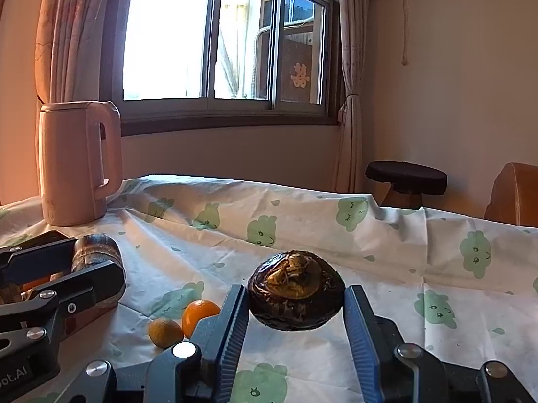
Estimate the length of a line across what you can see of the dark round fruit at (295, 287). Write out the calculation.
Real span ≈ 3.2 cm
Opposite edges: (295, 251), (295, 330)
Apparent span = 330 - 251 = 79 px
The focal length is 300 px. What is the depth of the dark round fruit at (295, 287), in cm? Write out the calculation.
Distance from the camera = focal length · real span / apparent span = 300 · 3.2 / 79 = 12.2 cm
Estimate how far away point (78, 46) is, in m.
0.739
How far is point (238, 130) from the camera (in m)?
1.601
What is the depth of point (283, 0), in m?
1.635
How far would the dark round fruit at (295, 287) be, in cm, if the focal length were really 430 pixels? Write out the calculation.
Distance from the camera = focal length · real span / apparent span = 430 · 3.2 / 79 = 17.4 cm
